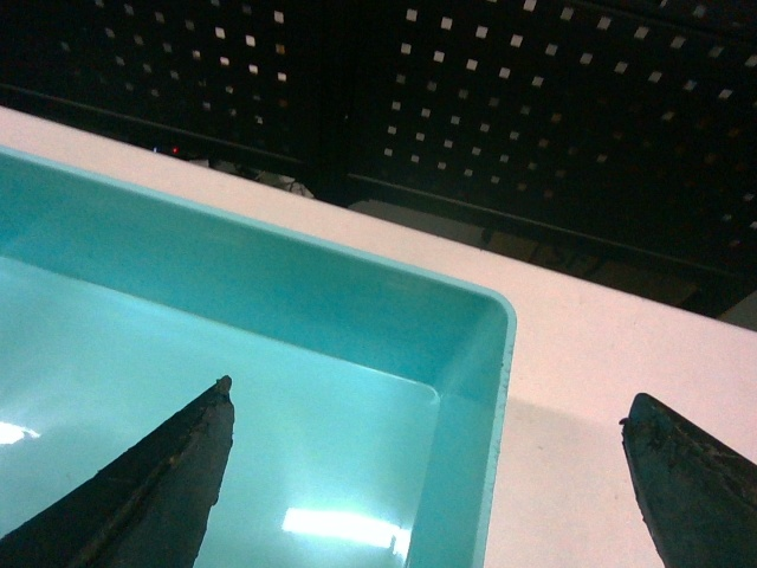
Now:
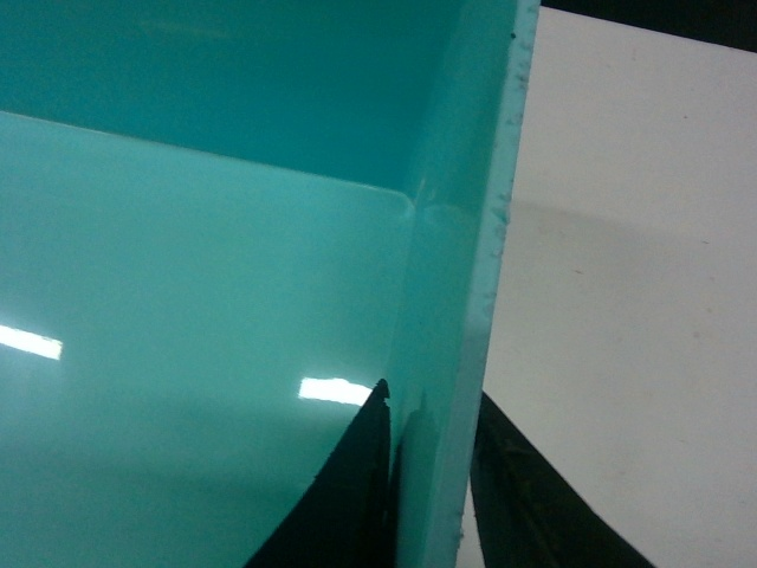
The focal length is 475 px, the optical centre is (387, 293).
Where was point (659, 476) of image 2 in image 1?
out of view
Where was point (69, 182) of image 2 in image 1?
[246, 377]
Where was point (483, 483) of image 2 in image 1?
on the gripper
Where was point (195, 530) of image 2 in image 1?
out of view
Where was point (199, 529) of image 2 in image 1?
out of view
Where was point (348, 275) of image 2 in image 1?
[410, 451]
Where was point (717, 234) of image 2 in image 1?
hidden
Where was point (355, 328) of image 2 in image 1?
[413, 486]
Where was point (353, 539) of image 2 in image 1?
on the gripper
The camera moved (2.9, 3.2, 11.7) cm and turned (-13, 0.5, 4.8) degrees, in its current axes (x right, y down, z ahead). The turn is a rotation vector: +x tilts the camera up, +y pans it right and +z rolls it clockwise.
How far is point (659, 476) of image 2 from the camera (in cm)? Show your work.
Match in image 1: out of view, so can't triangulate
Depth by eye: about 15.0 cm
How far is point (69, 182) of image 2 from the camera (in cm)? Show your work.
Match in image 1: (246, 377)
Lens distortion: small
Without the rotation = (246, 377) rotated by (13, -0.5, -4.8) degrees = (247, 280)
Parallax in x = 247 - 69 = 178 px
Pixels from centre = 247 - 387 = -140 px
Depth = (focal length * move right - pixels from centre * move ahead) / parallax = (475 * 2.9 - (-140) * 11.7) / 178 = (1377.5 - (-1638)) / 178 = 3015.5 / 178 = 16.9 cm
